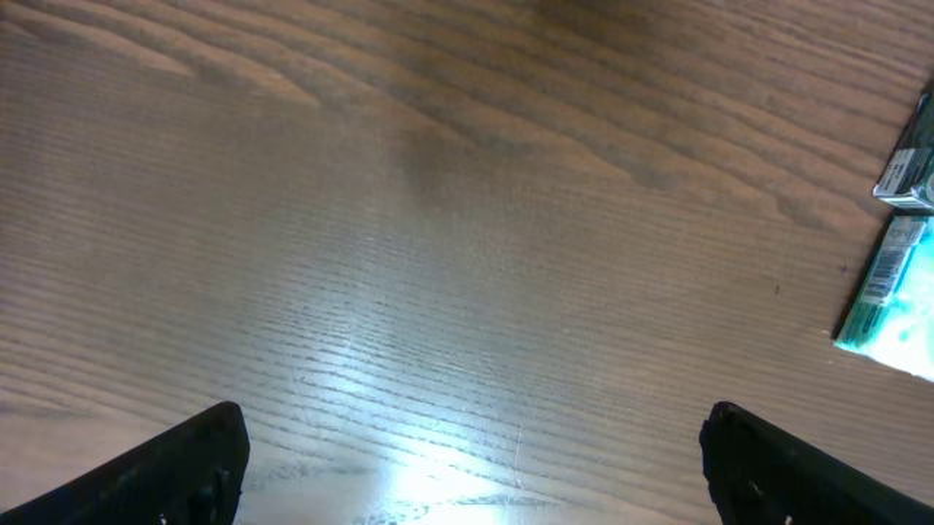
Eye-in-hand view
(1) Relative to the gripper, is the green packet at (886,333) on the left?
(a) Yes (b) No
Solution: (b) No
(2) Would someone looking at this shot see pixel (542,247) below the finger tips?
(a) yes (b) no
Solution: (b) no
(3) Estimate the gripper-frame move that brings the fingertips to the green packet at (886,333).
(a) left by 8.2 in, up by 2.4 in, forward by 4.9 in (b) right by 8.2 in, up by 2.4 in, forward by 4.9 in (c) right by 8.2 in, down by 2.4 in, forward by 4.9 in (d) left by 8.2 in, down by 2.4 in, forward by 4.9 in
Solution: (c) right by 8.2 in, down by 2.4 in, forward by 4.9 in
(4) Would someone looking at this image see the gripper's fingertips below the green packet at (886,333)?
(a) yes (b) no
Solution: (a) yes
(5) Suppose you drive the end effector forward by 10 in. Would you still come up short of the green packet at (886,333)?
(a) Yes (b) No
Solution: (b) No
